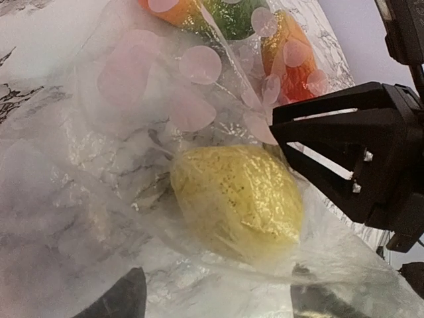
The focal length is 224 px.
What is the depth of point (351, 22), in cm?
41.3
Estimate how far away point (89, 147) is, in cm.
12.0
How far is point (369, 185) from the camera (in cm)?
9.5
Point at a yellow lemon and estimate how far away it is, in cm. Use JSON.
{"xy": [235, 202], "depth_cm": 10.9}
